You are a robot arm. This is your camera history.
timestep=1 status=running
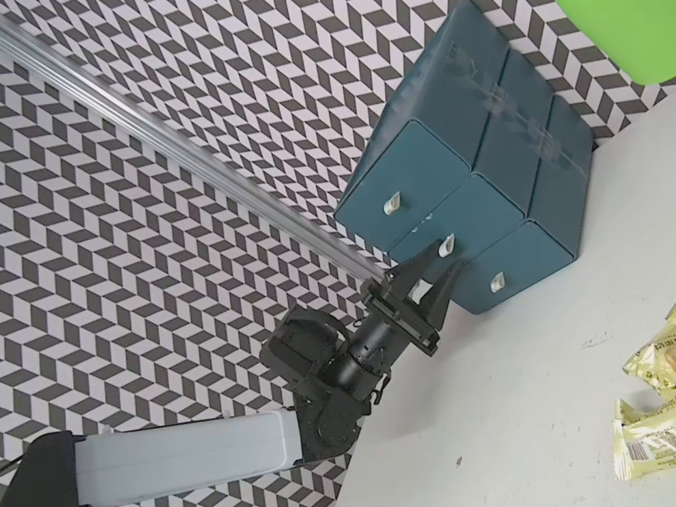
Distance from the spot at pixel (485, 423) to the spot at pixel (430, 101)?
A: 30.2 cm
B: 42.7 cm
A
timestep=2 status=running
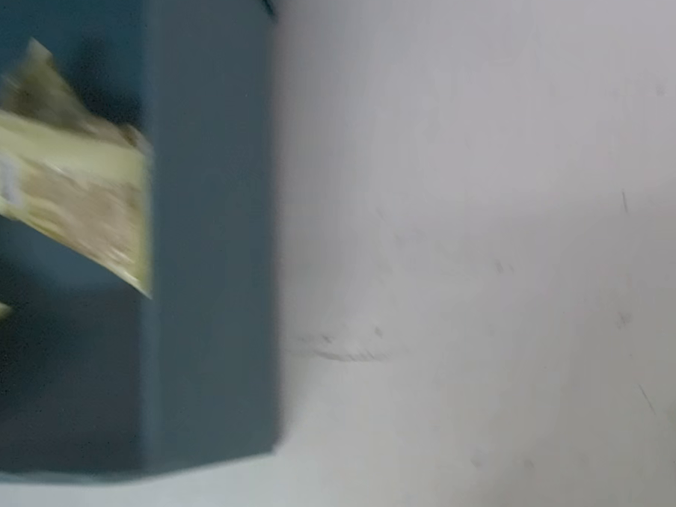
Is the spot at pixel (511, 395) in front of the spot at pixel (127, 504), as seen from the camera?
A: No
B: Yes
B
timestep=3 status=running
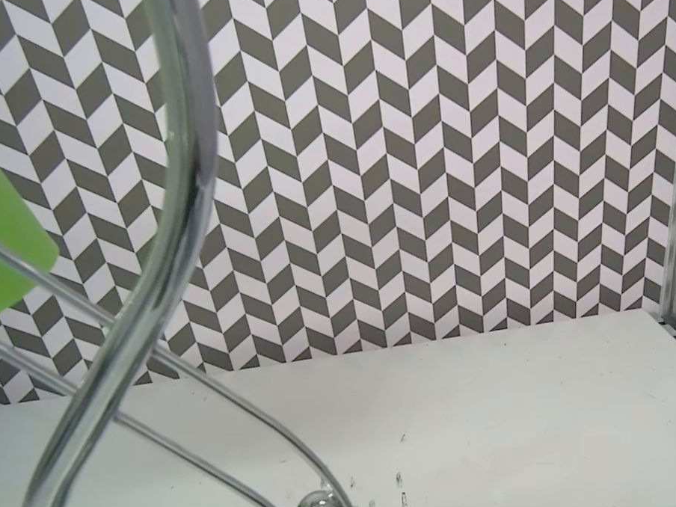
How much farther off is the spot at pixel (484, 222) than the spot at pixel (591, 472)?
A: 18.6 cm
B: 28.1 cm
A
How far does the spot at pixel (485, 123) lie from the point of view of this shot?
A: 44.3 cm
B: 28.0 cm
A
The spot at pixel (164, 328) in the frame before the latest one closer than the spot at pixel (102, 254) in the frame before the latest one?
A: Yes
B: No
A
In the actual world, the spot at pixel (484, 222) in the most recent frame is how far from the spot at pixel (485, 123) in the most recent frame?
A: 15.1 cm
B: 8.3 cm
B
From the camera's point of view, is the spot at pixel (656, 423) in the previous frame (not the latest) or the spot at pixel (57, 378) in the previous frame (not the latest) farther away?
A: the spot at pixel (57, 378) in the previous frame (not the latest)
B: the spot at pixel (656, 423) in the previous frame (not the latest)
A
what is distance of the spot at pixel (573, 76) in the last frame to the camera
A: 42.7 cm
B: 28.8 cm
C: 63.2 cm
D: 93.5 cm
A
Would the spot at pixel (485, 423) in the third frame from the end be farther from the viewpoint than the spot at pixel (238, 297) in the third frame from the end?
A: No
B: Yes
A
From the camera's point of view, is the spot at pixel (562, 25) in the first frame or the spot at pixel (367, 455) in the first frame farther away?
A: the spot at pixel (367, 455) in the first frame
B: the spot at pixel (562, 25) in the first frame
A
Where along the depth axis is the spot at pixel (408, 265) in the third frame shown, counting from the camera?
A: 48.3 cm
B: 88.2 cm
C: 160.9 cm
A
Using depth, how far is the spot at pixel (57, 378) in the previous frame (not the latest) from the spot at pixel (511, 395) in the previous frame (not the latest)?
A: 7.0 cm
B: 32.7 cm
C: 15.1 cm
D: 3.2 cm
C
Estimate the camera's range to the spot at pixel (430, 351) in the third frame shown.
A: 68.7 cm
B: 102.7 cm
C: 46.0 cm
C
